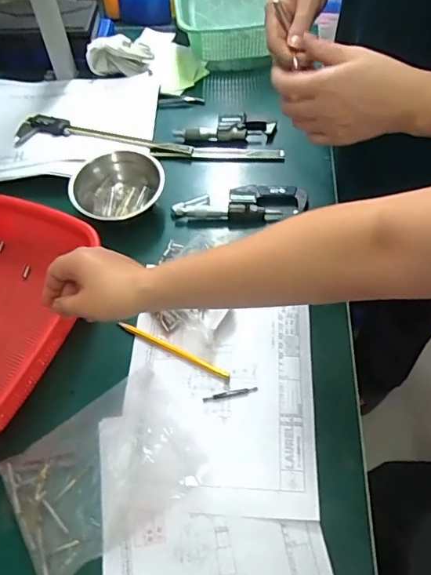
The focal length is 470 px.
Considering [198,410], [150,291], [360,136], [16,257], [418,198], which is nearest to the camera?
[418,198]

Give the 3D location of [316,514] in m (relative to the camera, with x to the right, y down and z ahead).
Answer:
(0.097, 0.220, 0.454)

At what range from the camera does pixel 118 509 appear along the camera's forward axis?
45.9 cm

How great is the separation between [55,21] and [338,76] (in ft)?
1.713

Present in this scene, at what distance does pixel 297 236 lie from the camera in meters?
0.338

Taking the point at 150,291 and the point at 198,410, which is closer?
the point at 150,291

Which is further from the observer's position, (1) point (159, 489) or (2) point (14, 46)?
(2) point (14, 46)

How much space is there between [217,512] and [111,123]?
23.96 inches

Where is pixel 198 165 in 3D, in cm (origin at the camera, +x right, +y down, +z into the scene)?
(-2.5, -18.2, 70.7)

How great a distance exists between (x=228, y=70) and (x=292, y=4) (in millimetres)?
373

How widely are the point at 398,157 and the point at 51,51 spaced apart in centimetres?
55.2

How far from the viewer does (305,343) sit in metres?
0.546

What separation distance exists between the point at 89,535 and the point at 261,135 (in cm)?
57.8

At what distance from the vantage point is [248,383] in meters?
0.529

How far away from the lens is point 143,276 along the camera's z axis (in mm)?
397

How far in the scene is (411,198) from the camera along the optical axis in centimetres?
30.2

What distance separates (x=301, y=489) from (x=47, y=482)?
256 millimetres

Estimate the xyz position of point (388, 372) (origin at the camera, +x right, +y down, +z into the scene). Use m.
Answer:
(0.399, 0.196, 1.097)

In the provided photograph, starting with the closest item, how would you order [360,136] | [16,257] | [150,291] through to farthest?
[150,291] → [360,136] → [16,257]

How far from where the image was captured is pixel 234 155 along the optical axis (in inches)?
27.79

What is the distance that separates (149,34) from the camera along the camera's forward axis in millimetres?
839

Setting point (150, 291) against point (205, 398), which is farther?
point (205, 398)

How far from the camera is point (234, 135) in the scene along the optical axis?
717 millimetres
